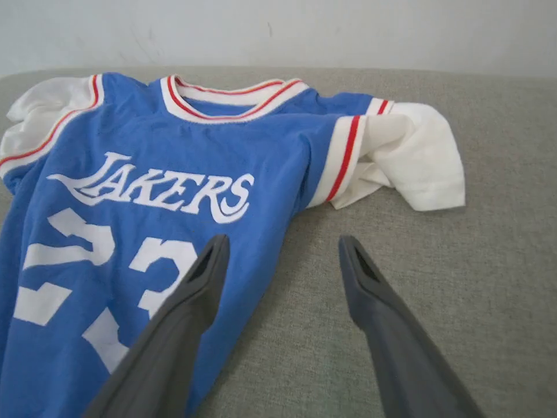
Is the garment at [148, 175] farther from the camera than pixel [292, 19], or is it the other way around? Answer in a sentence.
In this photo, of the garment at [148, 175] and pixel [292, 19], the more distant one is pixel [292, 19].
If I'm looking through this camera, how far away is pixel [140, 288] in centimetres? Tell me briefly.
The distance between the lens and pixel [140, 288] is 18.6 centimeters.
Under 29 centimeters from the camera, pixel [144, 306]? Write 1 for yes and 0 for no.
1
Depth reading at pixel [34, 382] in centimetres? Tell me briefly.
From the lens, pixel [34, 382] is about 13.4 centimeters away.
